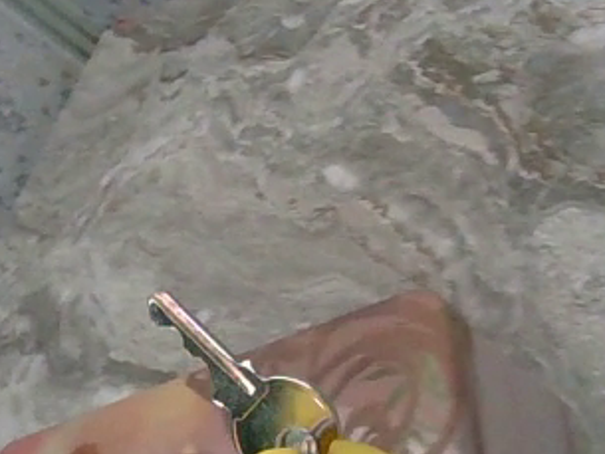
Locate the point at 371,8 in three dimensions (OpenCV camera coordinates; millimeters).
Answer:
(45, -143, 501)

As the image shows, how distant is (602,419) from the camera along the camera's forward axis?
27.0 centimetres

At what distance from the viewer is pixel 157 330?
48.1 cm

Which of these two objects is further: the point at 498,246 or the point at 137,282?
the point at 137,282

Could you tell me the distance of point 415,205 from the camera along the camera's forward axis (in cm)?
38.4

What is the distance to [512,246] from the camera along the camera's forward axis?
1.089ft

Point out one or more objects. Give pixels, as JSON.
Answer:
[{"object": "key", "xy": [211, 351]}]

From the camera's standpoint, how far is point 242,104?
21.73 inches

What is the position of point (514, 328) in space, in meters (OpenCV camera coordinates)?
(0.085, 0.040, 0.312)

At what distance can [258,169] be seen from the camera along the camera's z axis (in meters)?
0.496

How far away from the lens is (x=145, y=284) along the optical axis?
20.36 inches

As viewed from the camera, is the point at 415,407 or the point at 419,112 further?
the point at 419,112

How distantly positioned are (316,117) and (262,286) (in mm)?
116

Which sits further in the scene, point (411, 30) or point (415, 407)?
point (411, 30)

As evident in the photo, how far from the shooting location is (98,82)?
2.532 feet

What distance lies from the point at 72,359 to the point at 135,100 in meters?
0.253

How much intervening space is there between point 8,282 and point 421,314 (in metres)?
0.521

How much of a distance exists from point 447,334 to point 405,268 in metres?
0.143
